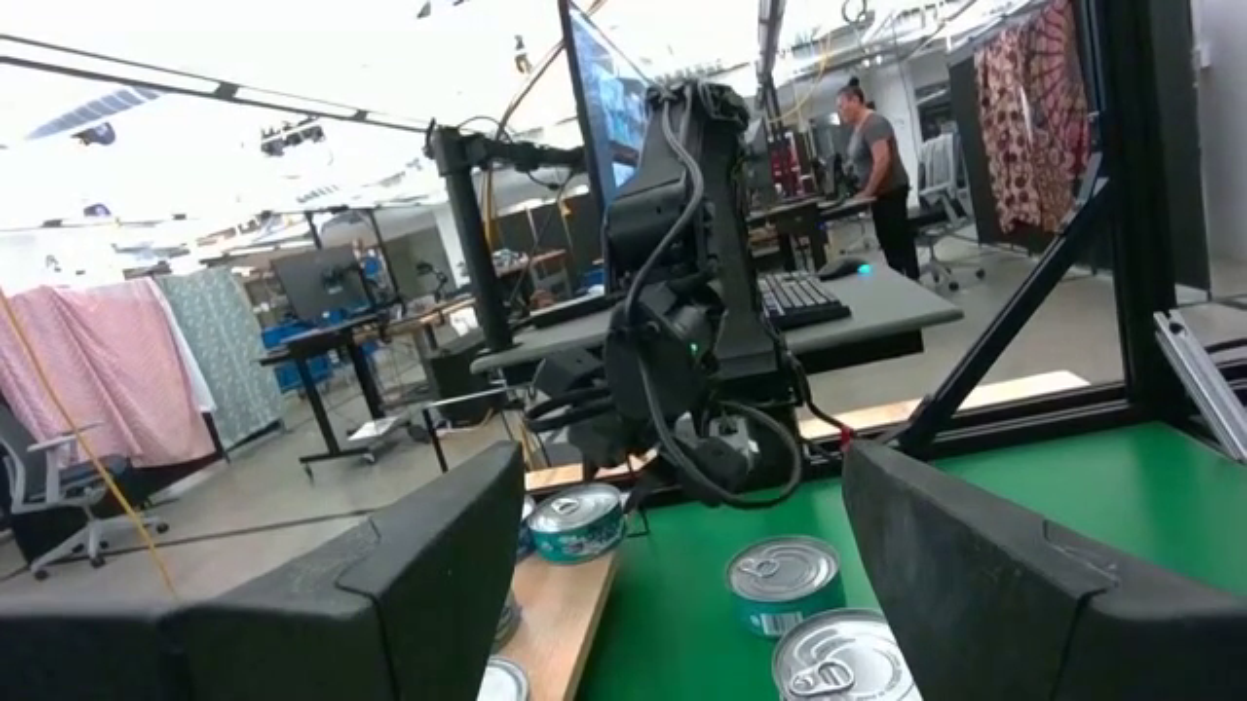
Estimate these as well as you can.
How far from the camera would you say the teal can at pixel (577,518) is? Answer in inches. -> Roughly 21.7 in.
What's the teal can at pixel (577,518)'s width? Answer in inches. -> 3.1 in or so.
